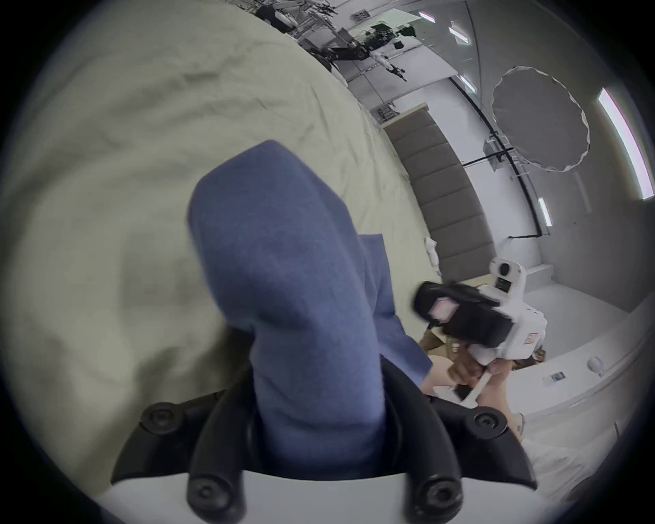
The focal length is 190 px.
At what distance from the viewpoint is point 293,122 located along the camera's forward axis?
0.207 m

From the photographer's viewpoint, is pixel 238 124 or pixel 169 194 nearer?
pixel 169 194

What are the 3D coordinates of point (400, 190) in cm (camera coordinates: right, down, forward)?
(27.0, -26.9, 65.7)

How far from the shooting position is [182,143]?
0.090 m

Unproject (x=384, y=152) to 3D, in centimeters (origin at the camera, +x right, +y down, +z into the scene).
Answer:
(23.0, -44.9, 68.6)

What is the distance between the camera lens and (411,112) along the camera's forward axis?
964 millimetres

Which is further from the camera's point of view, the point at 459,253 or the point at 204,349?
the point at 459,253

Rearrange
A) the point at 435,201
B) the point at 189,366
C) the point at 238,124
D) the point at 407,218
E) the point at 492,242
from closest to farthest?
the point at 189,366 → the point at 238,124 → the point at 407,218 → the point at 492,242 → the point at 435,201

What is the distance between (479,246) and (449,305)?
953 mm

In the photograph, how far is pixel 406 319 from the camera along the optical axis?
1.081 ft

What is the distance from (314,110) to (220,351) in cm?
37.1

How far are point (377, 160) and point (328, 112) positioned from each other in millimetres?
237

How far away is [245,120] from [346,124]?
358 millimetres

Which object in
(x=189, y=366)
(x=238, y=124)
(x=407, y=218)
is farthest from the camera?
(x=407, y=218)

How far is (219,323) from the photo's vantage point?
91mm

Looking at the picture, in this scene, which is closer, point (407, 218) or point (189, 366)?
point (189, 366)

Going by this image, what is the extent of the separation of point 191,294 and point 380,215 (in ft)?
1.122

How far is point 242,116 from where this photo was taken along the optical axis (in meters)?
0.139

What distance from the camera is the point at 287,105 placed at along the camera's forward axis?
209 mm

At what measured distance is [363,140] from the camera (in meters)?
0.475

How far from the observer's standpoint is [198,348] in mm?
78

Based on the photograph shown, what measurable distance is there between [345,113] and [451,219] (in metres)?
0.799

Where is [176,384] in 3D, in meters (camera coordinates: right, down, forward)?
(-0.072, 0.058, 0.062)
